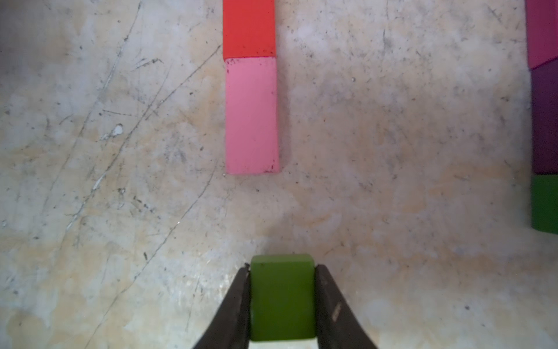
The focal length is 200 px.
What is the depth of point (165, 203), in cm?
12.0
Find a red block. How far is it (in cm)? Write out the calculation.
Location: (248, 16)
Endpoints: (223, 29), (274, 29)
Size in pixels = 274 − 223 = 51 px
Actual size ≈ 2.9 cm
Distance = focal length × actual size / size in pixels = 200 × 2.9 / 51 = 11.4 cm
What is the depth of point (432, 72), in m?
0.12
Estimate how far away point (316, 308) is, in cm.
8.5
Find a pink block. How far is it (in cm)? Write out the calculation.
Location: (250, 90)
Endpoints: (249, 57), (253, 174)
Size in pixels = √((253 − 249)² + (174 − 57)²) = 117 px
Actual size ≈ 6.0 cm
Distance = focal length × actual size / size in pixels = 200 × 6.0 / 117 = 10.3 cm
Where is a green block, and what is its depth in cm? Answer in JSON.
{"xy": [282, 274], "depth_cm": 8.6}
